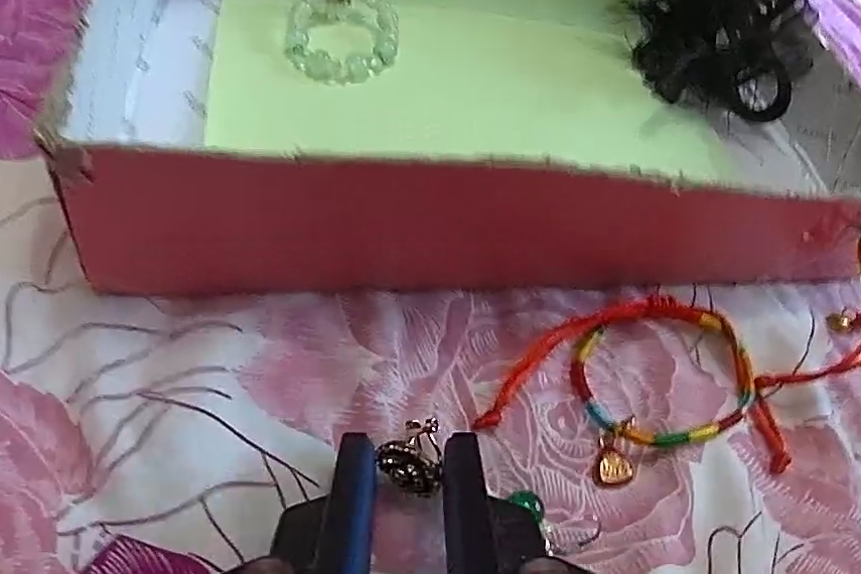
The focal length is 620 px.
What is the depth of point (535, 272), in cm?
15.2
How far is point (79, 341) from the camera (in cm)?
12.4
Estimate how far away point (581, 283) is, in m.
0.16
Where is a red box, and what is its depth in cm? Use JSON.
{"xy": [446, 242], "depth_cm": 13.4}
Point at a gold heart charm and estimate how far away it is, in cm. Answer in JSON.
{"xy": [612, 468], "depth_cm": 13.6}
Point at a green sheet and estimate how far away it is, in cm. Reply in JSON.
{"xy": [476, 65], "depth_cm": 21.3}
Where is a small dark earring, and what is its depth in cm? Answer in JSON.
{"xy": [408, 460], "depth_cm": 12.6}
